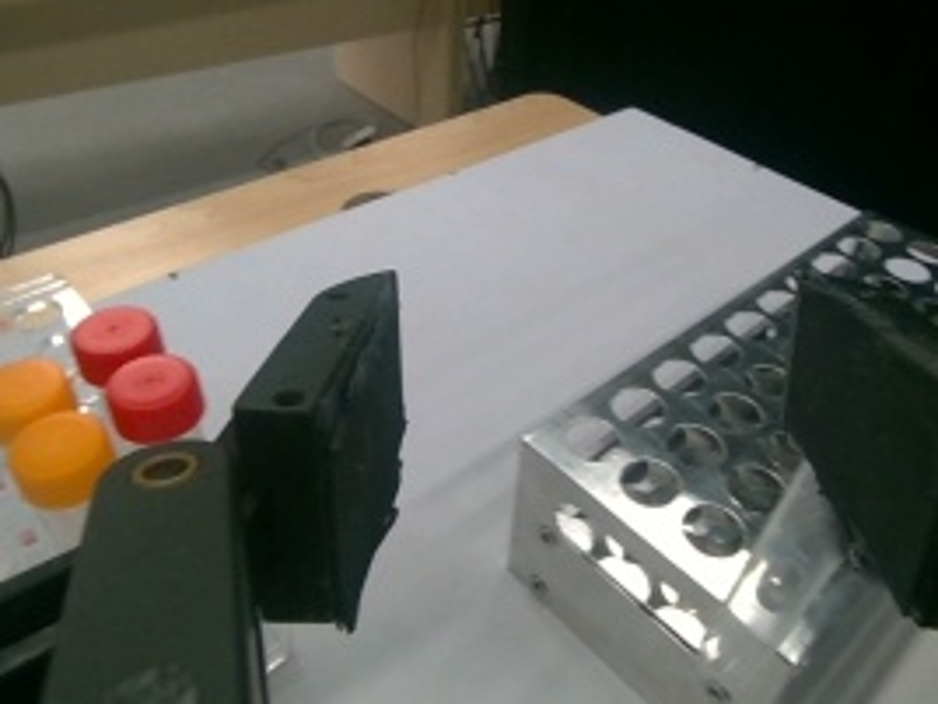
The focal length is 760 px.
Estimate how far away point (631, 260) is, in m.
0.461
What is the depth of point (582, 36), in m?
1.408
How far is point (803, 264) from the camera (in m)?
0.337
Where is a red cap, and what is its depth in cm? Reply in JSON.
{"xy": [155, 397], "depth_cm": 17.5}
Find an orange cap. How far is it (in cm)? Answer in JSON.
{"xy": [61, 453], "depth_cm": 16.7}
